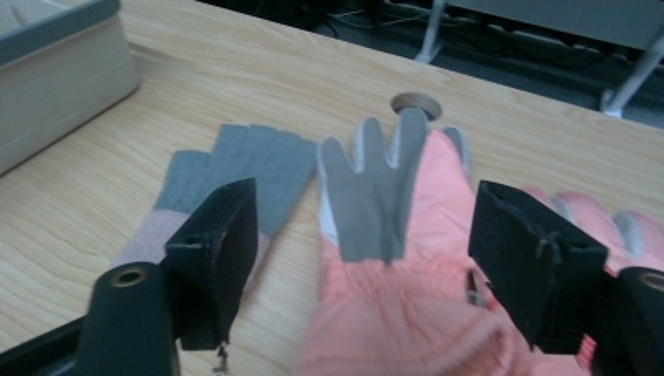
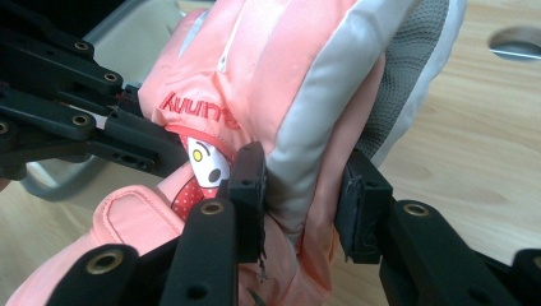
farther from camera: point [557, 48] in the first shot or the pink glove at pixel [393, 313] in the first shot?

point [557, 48] in the first shot

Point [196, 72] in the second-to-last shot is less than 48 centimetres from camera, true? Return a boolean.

true

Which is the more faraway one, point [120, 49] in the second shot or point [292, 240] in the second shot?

point [120, 49] in the second shot

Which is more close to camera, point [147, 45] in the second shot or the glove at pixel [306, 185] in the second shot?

the glove at pixel [306, 185] in the second shot

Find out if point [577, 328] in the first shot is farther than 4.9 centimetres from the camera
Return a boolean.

true

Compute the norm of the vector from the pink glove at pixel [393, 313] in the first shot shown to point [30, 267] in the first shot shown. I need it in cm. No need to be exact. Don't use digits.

twenty-two centimetres

